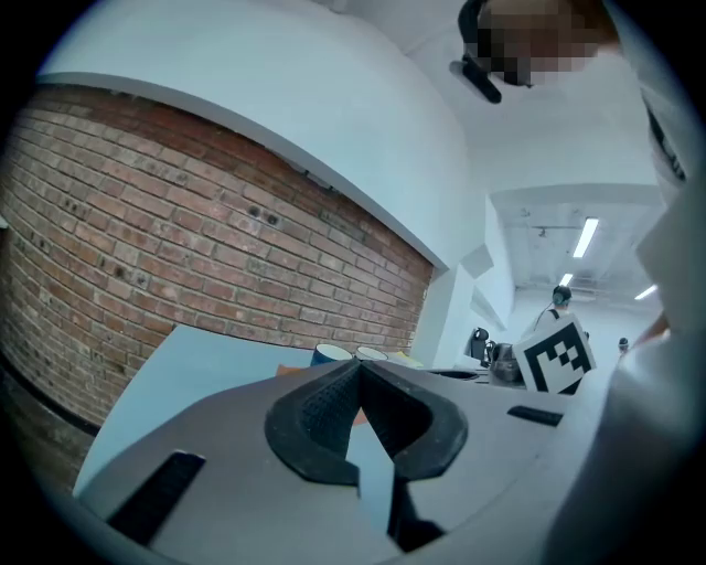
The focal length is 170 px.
### Depth reading at pixel <234, 166> in cm?
Looks like 43.4 centimetres.

### At what distance from the camera does pixel <426, 300> appear in cm?
112.4 centimetres or so.

### distance camera pixel <426, 313>
Give it in cm.
About 109.5 centimetres from the camera.

### How distant is pixel <341, 245> from pixel <234, 166> in cm?
Roughly 51.6 centimetres.

### I'd like the distance from the camera to pixel <408, 319>. Give it in cm.
Roughly 104.4 centimetres from the viewpoint.

### farther from camera: pixel <341, 245> or pixel <368, 301>?
My answer is pixel <368, 301>.

### Give me the range from the camera to pixel <419, 181>. Give it in cm.
Looks like 77.9 centimetres.

